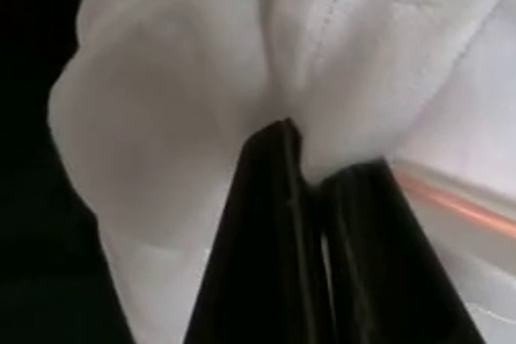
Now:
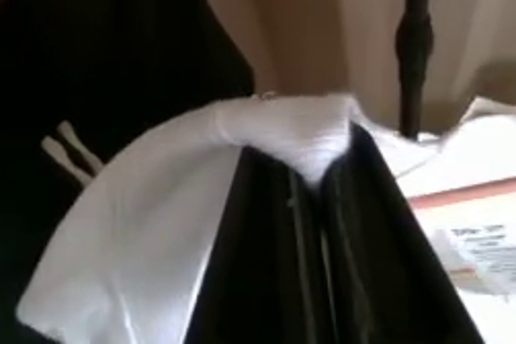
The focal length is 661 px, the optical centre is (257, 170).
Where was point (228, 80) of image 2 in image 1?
hidden
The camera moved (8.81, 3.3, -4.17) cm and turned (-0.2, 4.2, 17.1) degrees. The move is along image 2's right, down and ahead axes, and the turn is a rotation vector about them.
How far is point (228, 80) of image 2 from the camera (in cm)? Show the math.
In image 1: hidden, so can't triangulate
Depth by eye ≈ 73.7 cm
